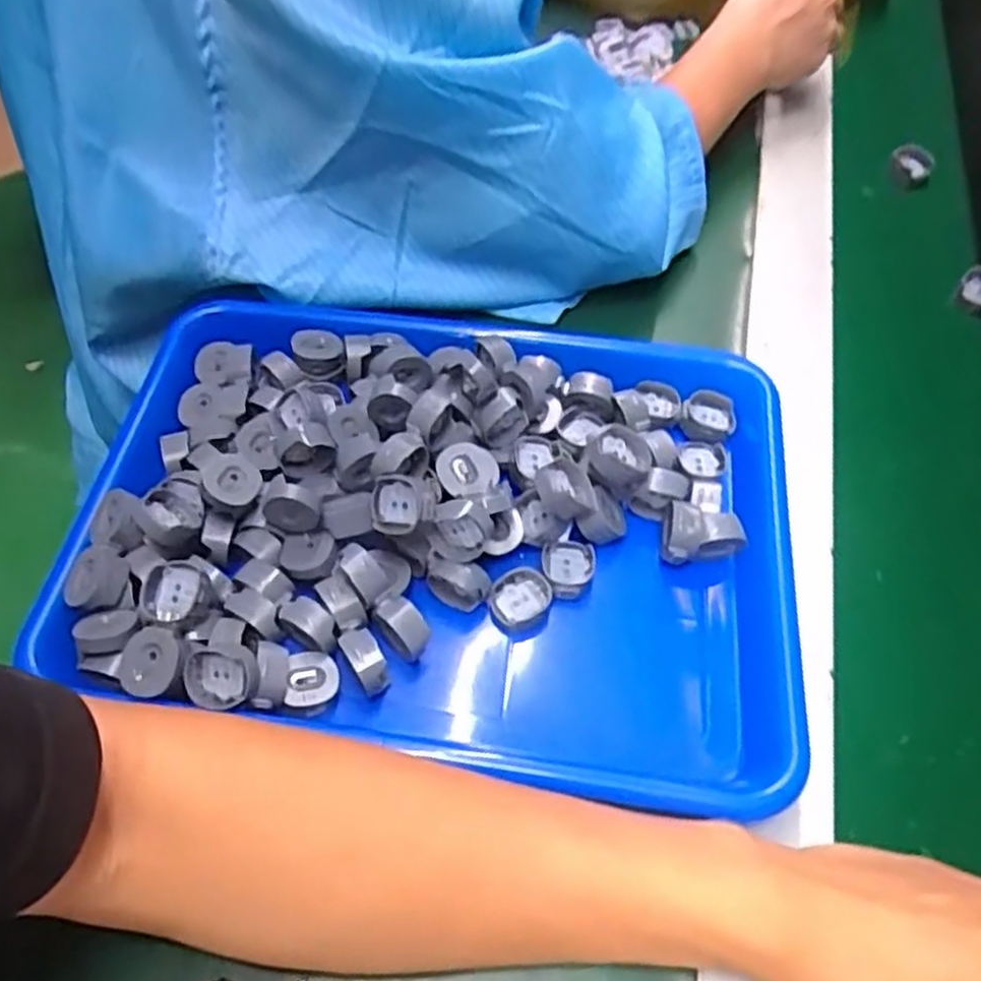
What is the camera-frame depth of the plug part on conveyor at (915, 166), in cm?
57.3
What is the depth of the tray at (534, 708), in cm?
38.5
